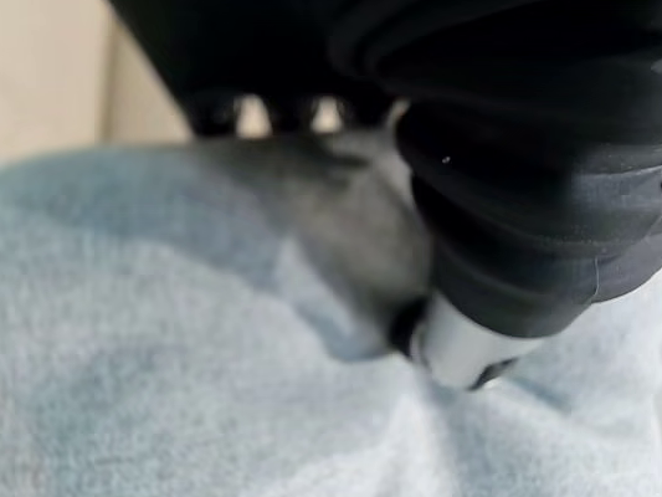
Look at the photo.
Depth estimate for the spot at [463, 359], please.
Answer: 0.077 m
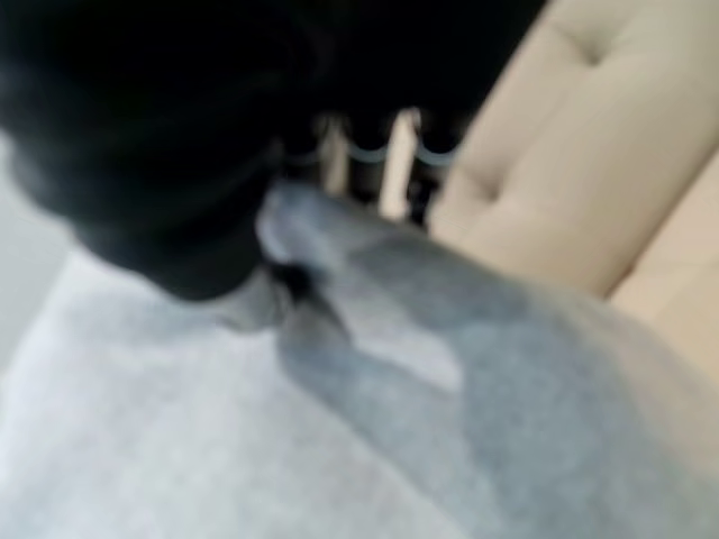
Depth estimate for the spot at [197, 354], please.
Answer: 0.103 m
